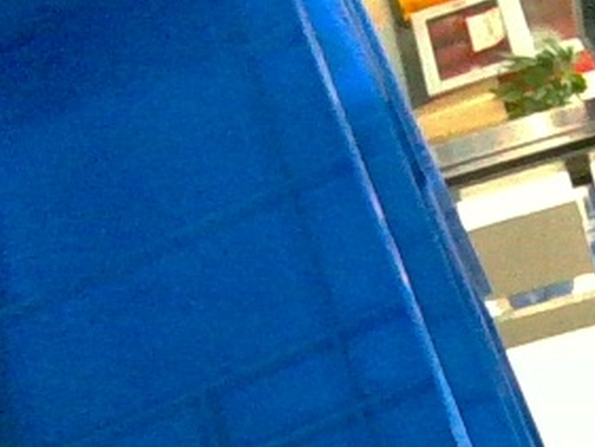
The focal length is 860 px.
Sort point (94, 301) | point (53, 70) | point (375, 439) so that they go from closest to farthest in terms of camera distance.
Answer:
1. point (375, 439)
2. point (94, 301)
3. point (53, 70)

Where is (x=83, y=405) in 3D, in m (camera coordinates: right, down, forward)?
(-0.070, 0.061, 0.291)

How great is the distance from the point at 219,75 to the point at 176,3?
4.8 centimetres

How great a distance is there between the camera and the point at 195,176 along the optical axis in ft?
1.075

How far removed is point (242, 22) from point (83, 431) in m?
0.173

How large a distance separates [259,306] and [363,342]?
4.0 cm

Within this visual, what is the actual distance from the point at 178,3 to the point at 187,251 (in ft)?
0.399

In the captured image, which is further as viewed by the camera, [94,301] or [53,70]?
[53,70]

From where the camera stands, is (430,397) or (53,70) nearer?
(430,397)

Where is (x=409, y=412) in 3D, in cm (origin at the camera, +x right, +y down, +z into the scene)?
(3.3, 5.7, 25.3)

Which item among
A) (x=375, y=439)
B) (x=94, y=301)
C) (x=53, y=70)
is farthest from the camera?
(x=53, y=70)

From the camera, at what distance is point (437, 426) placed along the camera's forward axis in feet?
0.814

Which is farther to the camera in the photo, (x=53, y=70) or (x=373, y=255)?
(x=53, y=70)

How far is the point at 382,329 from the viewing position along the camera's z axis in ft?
0.885

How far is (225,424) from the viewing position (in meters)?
0.272

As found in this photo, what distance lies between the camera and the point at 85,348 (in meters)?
0.302

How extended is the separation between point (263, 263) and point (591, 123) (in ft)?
3.142

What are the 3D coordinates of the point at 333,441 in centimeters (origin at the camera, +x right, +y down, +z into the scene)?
(1.0, 6.7, 25.6)

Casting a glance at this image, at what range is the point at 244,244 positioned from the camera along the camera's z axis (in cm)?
30.4

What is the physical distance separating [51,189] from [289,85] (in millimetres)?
97

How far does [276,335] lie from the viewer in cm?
28.2

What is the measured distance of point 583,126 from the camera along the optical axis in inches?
45.37

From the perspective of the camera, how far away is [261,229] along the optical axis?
1.002 feet
